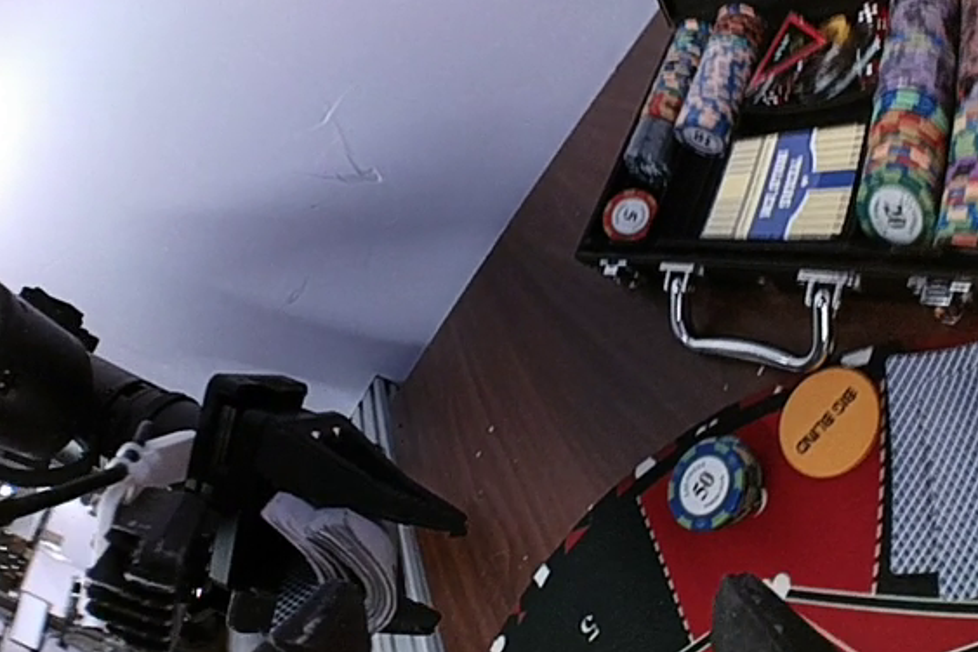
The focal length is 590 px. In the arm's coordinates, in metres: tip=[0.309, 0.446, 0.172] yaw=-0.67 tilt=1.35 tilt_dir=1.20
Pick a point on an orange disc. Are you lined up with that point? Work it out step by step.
Orange disc: at (831, 412)
Going straight down, the gripper lands at: (892, 636)
Error right in the picture ≈ 0.003 m
Error up in the picture ≈ 0.097 m
Picture right, in the arm's axes = (cos(yaw), sin(yaw)) = (cos(-0.67), sin(-0.67)) = (0.784, -0.621)
Picture up, in the arm's axes = (-sin(yaw), cos(yaw)) = (0.621, 0.784)
Move = error right × picture right + error up × picture up = 0.003 × (0.784, -0.621) + 0.097 × (0.621, 0.784) = (0.063, 0.074) m
Target = tip + move = (0.309, 0.446) + (0.063, 0.074) = (0.372, 0.520) m
Length of the move = √(0.063² + 0.074²) = 0.097 m
Lined up (within 0.02 m)? 0.097 ≥ 0.02, so no
